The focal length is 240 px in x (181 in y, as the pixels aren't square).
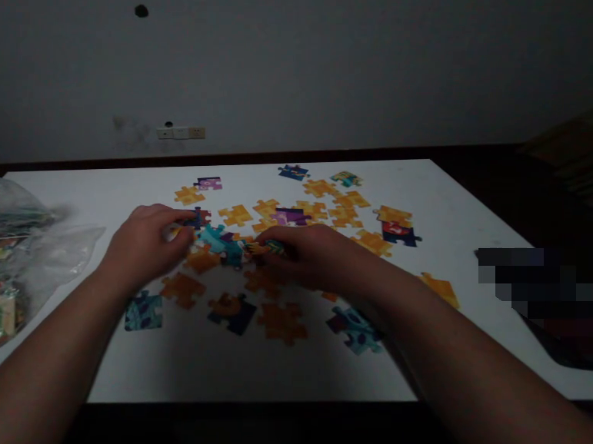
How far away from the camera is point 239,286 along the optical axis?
325 mm

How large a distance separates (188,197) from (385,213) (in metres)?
0.33

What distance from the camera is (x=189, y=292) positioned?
0.983 feet

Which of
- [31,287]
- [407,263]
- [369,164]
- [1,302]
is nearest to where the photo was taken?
[1,302]

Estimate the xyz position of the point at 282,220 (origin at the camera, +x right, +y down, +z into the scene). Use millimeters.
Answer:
(-23, -4, 408)

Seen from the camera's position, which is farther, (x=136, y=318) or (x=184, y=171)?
(x=184, y=171)

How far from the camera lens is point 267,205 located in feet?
1.39

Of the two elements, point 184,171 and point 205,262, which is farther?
point 184,171

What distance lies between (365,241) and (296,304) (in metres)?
0.17

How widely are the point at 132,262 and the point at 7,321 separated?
0.583 feet

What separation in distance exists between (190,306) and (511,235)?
1.630ft

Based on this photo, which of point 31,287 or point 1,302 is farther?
point 31,287

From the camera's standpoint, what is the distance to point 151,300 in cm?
27.7

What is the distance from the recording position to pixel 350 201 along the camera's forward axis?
47.4 cm

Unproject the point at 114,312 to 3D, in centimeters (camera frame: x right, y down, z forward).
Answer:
(-19.3, 13.7, 22.7)

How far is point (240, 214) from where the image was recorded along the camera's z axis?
396 millimetres

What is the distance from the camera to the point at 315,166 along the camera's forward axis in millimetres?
517

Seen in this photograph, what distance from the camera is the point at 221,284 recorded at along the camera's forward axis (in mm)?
319

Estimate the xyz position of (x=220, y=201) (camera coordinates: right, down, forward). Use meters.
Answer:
(-0.128, -0.045, 0.404)

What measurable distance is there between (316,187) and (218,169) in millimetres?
193

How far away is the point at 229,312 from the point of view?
30.3 centimetres

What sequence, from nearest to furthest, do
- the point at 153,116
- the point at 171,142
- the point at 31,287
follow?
the point at 31,287 → the point at 153,116 → the point at 171,142

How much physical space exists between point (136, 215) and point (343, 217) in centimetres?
32.5
